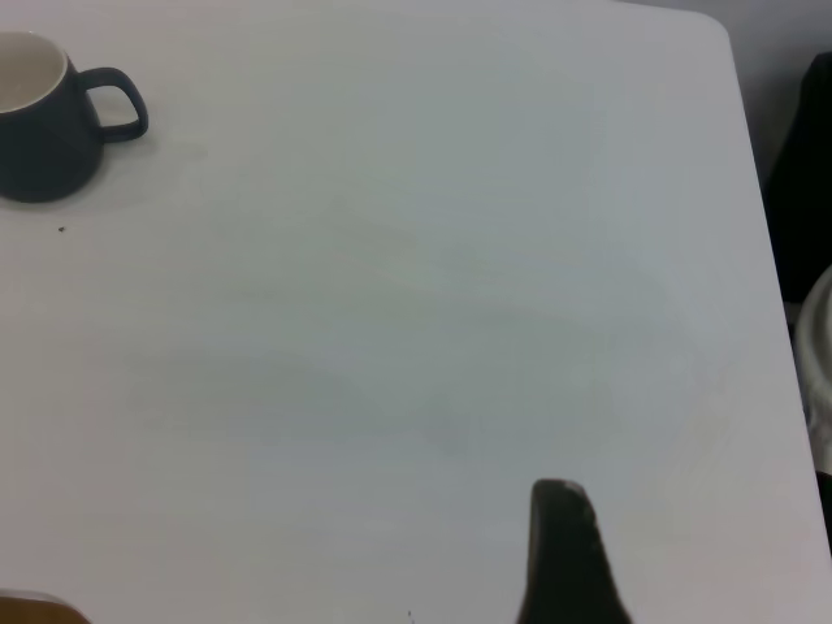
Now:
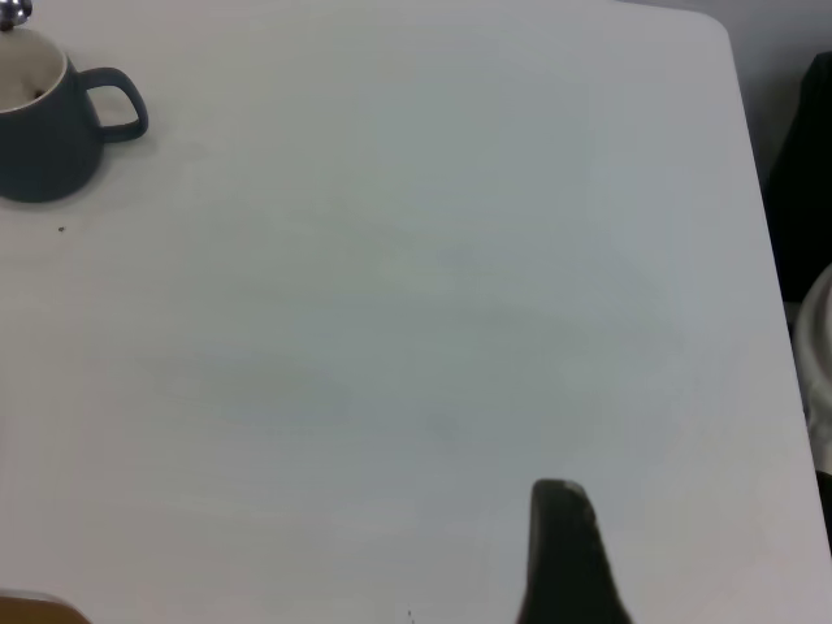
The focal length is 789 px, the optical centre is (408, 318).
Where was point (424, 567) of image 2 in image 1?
[424, 568]
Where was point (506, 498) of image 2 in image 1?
[506, 499]
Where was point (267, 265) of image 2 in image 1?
[267, 266]
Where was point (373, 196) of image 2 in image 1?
[373, 197]
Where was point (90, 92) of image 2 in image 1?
[90, 93]
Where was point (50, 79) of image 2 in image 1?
[50, 80]
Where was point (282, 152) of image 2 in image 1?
[282, 153]
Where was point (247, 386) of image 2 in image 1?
[247, 387]
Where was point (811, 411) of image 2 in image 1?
[812, 412]
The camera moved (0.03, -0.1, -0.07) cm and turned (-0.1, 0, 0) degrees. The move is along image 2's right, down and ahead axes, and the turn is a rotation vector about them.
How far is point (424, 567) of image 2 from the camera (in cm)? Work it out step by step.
In image 1: (424, 568)
Lens distortion: small
Corrected for the turn = (424, 568) rotated by (0.1, 0, 0) degrees = (424, 566)
Disparity in y = 566 - 567 = -1 px, too small to triangulate
Depth by eye ≈ 45.3 cm
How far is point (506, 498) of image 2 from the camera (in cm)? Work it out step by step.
In image 1: (506, 499)
Lens distortion: small
Corrected for the turn = (506, 499) rotated by (0.1, 0, 0) degrees = (506, 498)
Disparity in x = 506 - 506 = 0 px, too small to triangulate
Depth by eye ≈ 47.7 cm
